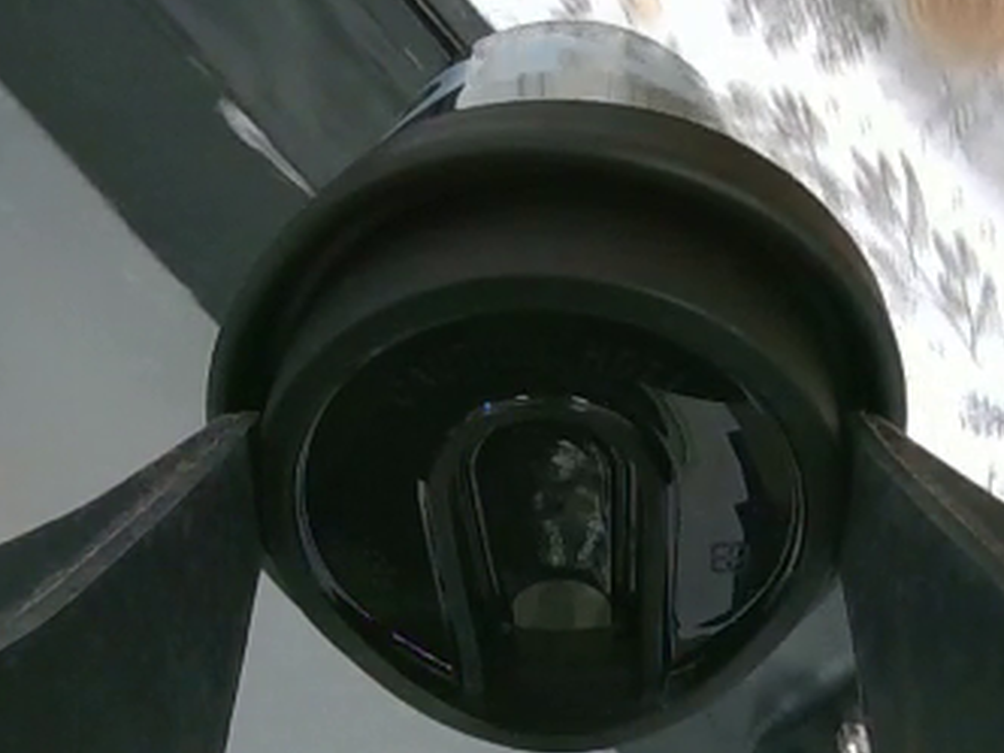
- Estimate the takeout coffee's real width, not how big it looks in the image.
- ~80 mm
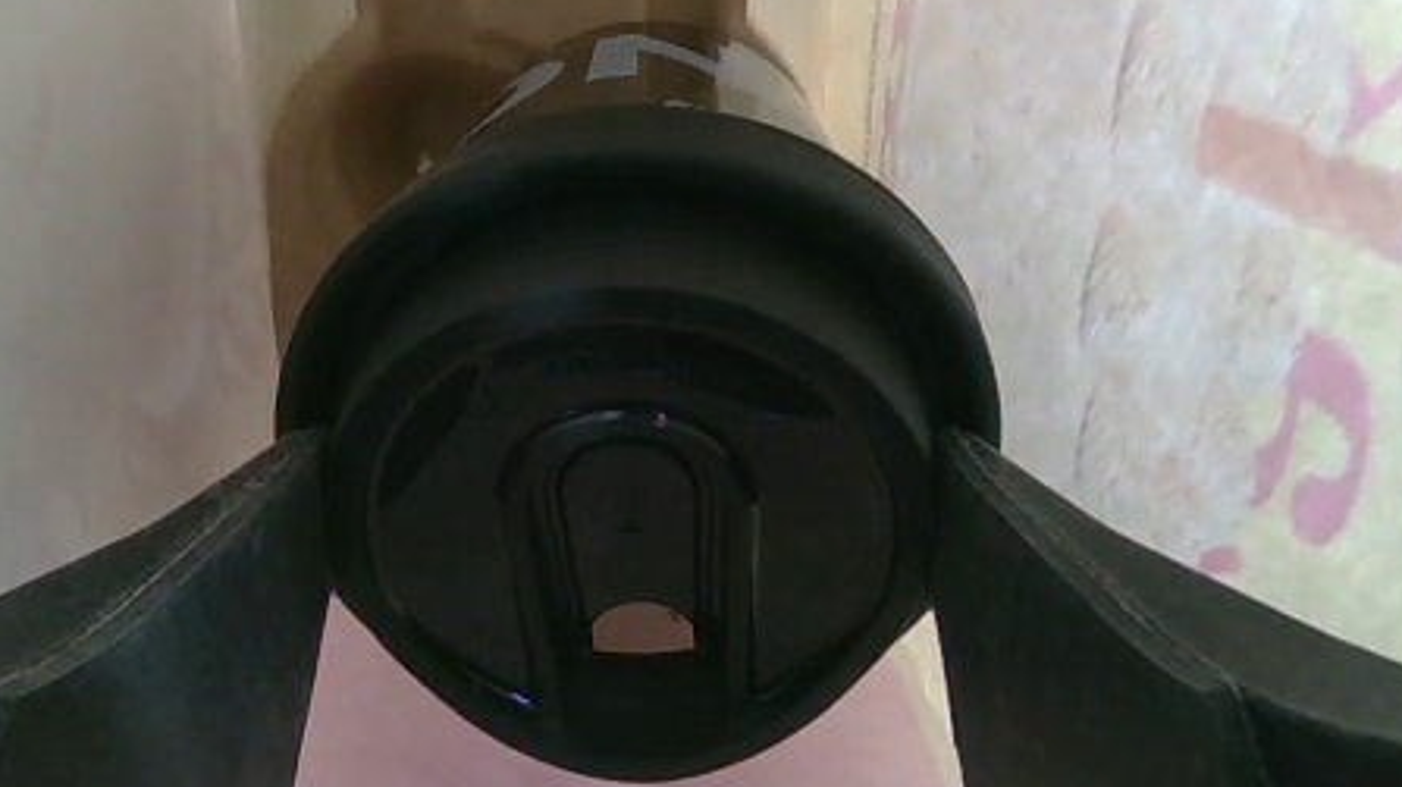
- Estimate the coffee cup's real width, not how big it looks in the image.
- ~78 mm
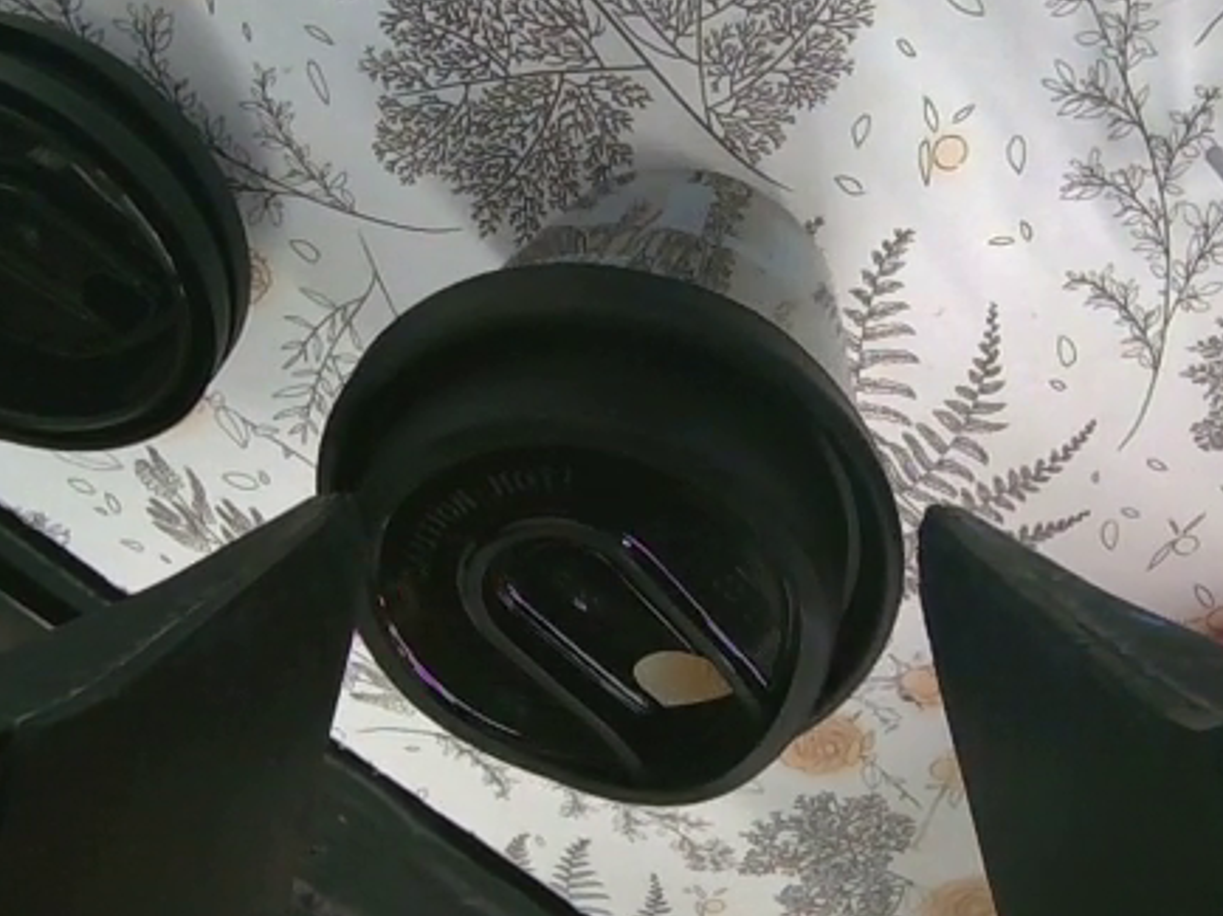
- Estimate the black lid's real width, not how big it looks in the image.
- ~85 mm
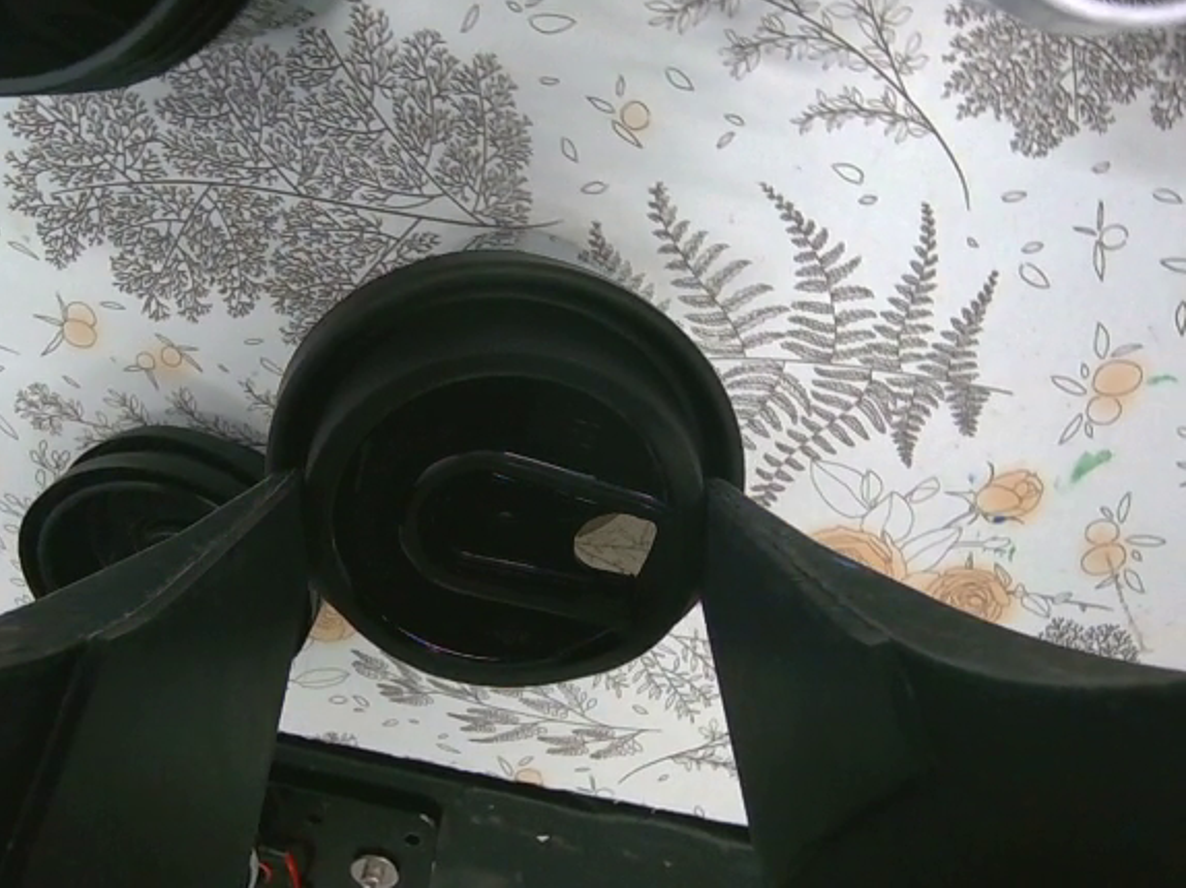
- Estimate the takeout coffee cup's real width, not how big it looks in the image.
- ~79 mm
